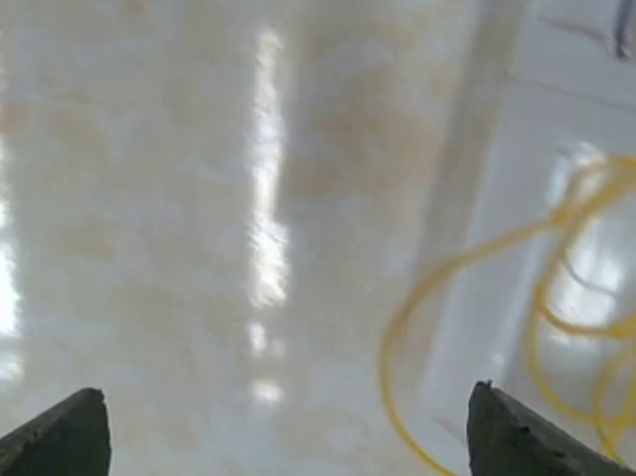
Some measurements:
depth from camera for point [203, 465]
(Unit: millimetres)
296 millimeters
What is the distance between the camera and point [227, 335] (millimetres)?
281 millimeters
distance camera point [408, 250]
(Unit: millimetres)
266 millimeters
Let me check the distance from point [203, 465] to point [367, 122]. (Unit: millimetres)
146 millimeters
